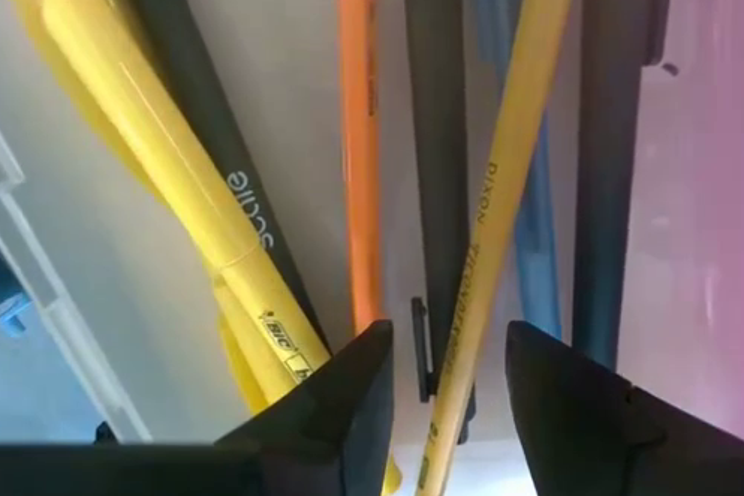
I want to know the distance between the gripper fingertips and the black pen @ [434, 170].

The gap is 1.6 inches.

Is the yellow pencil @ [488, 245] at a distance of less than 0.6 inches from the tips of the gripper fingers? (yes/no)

No.

